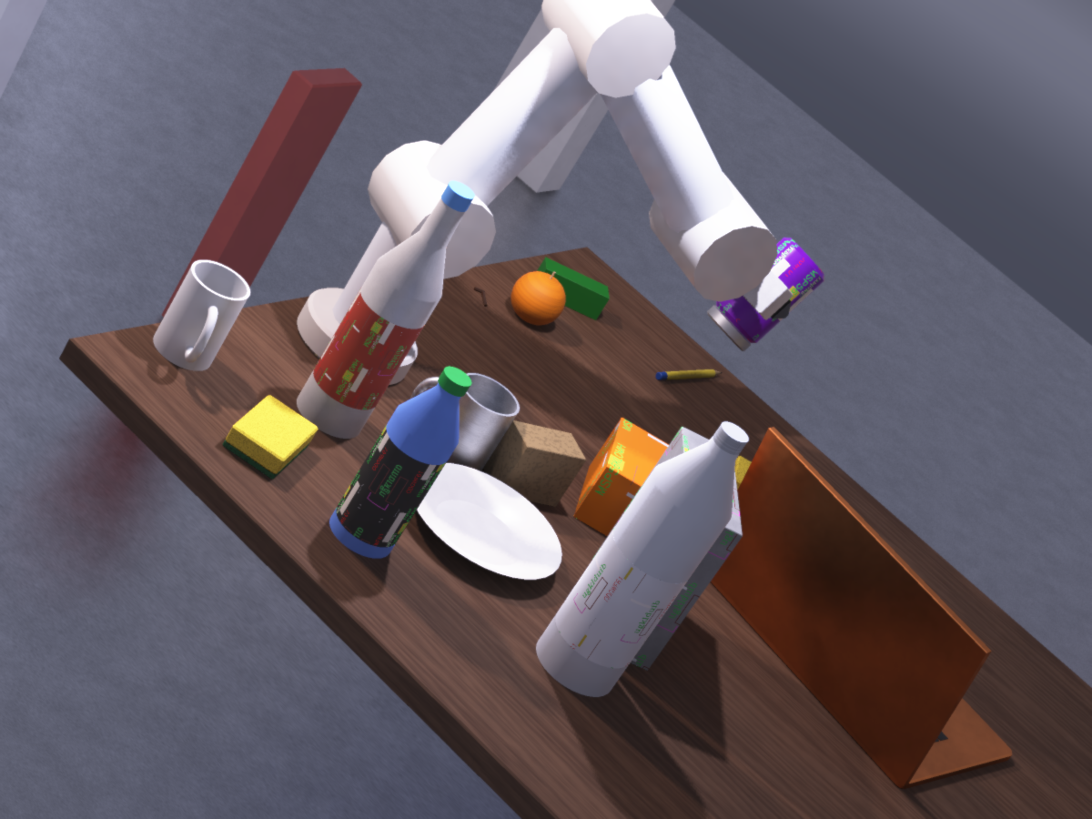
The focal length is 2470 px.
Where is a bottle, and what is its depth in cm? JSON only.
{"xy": [642, 566], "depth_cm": 237.3}
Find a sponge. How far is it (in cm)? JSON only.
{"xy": [270, 437], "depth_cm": 248.0}
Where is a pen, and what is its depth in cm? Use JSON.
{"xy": [686, 374], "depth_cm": 315.3}
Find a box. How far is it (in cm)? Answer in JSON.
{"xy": [617, 475], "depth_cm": 269.4}
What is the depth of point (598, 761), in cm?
236.8
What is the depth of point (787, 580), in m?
2.670
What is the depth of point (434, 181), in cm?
264.1
